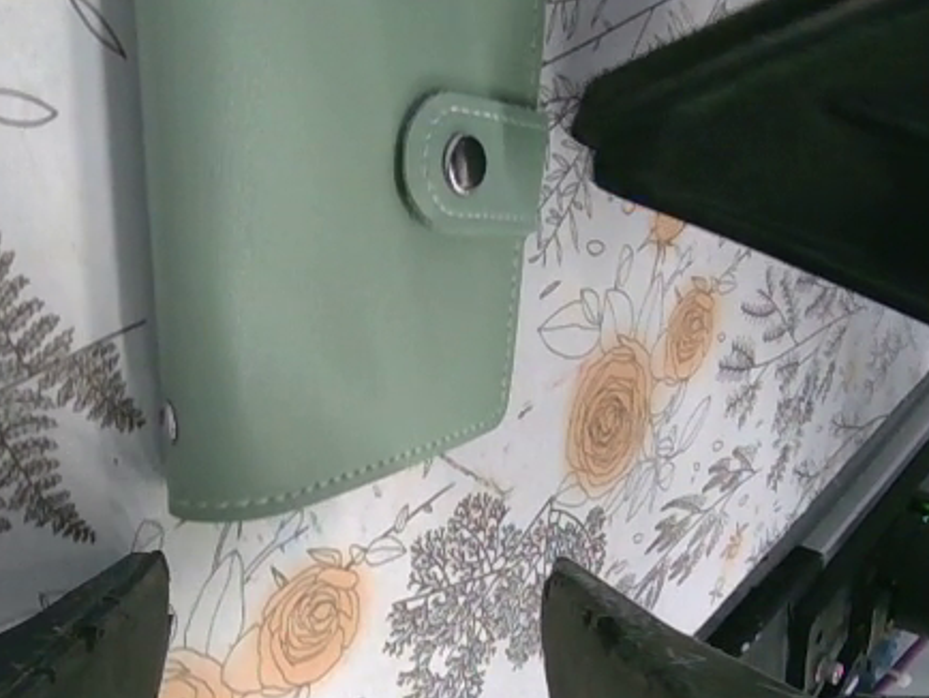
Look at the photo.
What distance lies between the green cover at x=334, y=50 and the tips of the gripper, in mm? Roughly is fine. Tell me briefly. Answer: I estimate 79 mm.
